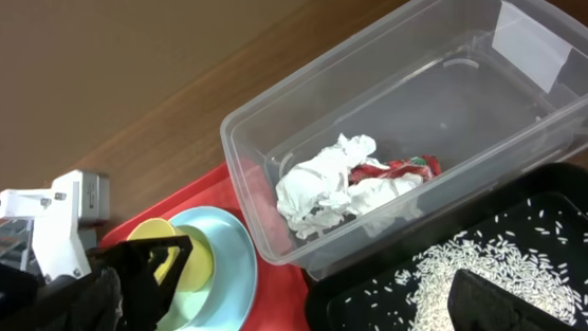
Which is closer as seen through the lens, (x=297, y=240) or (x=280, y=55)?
(x=297, y=240)

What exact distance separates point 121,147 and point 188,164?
0.578 ft

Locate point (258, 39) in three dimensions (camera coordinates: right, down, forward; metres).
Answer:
(-0.062, -0.220, 0.594)

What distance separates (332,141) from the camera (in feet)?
1.43

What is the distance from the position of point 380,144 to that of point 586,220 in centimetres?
19.9

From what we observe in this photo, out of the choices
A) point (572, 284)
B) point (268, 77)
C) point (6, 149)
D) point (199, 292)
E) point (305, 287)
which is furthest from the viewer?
point (6, 149)

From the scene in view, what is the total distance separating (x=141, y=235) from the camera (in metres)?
0.37

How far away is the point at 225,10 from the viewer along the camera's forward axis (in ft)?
1.79

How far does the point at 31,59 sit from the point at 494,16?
0.61 m

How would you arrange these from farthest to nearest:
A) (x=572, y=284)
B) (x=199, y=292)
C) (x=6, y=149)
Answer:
(x=6, y=149) > (x=199, y=292) > (x=572, y=284)

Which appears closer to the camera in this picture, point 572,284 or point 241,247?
point 572,284

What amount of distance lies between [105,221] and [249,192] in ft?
1.08

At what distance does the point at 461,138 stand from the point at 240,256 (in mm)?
281

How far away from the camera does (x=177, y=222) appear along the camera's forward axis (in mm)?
456

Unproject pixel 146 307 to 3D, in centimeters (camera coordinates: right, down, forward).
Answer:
(-10.8, 10.4, 24.9)

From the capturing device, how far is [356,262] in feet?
1.07

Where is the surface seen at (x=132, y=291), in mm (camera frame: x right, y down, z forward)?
(-115, 90, 243)

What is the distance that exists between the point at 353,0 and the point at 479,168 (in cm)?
38.1

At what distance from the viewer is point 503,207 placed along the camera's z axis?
12.92 inches

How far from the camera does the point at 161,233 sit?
0.36 metres

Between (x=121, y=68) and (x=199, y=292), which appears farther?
(x=121, y=68)

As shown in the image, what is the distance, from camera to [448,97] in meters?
0.40

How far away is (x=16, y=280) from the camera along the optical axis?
195 mm
